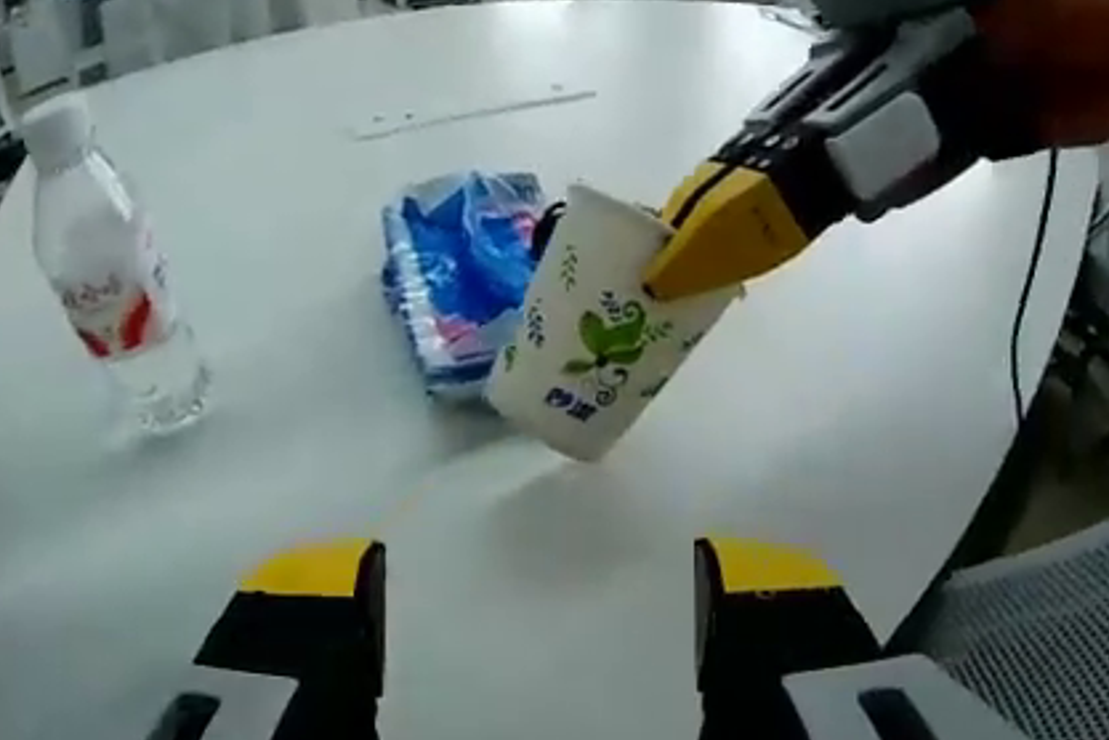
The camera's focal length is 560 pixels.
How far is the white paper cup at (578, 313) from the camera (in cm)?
18.9
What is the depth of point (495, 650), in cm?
18.4
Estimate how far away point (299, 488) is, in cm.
23.2
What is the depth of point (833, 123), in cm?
13.4
